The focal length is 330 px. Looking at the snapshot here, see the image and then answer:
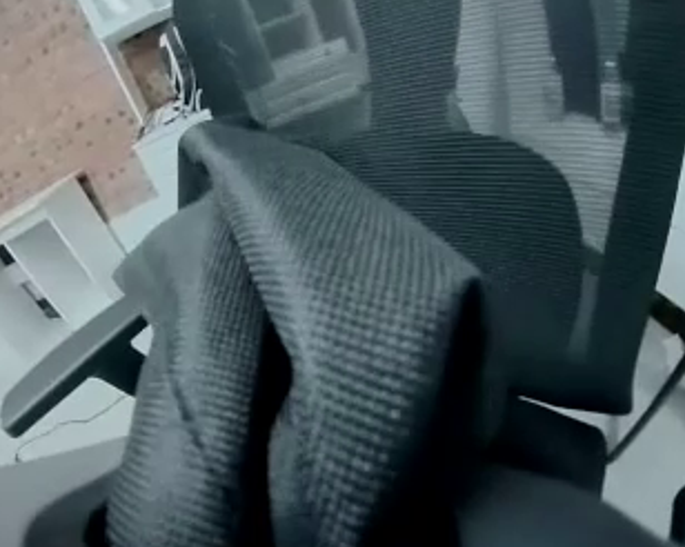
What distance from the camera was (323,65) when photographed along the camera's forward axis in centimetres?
29.5

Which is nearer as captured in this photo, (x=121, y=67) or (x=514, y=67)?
(x=514, y=67)

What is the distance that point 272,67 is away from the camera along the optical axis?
31.8 centimetres

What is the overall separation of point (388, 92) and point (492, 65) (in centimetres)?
8.8

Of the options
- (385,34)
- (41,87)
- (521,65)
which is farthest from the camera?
(41,87)

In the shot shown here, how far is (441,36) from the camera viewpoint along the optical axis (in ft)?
0.767

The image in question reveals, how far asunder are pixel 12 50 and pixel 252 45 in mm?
1992

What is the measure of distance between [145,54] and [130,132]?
447 mm

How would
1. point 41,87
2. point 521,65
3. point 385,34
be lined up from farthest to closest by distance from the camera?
point 41,87 → point 385,34 → point 521,65

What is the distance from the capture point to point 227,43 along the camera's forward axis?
0.325 meters

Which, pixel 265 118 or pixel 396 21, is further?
pixel 265 118

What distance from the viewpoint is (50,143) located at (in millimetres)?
1354

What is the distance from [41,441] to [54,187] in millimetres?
1246

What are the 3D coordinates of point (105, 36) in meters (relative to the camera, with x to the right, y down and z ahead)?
(-0.990, -1.074, 1.038)

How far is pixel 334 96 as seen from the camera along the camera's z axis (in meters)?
0.305

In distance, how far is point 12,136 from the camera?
1.226 metres

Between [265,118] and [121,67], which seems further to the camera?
[121,67]

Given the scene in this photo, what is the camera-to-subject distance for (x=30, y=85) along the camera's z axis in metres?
1.149

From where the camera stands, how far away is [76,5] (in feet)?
3.495

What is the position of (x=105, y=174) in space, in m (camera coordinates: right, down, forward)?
(-1.358, -0.586, 1.585)

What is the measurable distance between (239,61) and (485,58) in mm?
261

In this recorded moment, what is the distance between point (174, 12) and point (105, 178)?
1745 mm

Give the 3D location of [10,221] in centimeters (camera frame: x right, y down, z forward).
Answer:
(-151.1, -23.2, 105.4)
